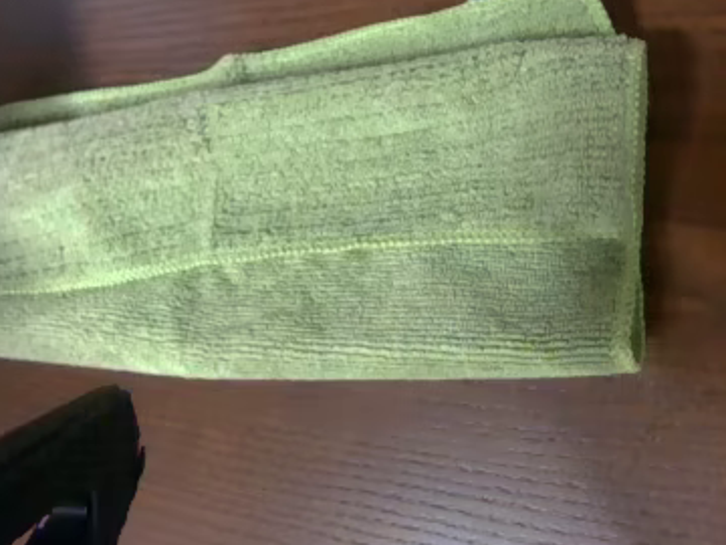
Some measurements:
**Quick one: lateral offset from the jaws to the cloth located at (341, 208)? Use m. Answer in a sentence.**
The TCP must translate sideways to align with the cloth located at (341, 208), by 0.035 metres to the left.

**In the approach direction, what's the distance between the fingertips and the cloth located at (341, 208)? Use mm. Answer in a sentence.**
The cloth located at (341, 208) lies ahead of the gripper tips, along the gripper axis, by 116 millimetres.

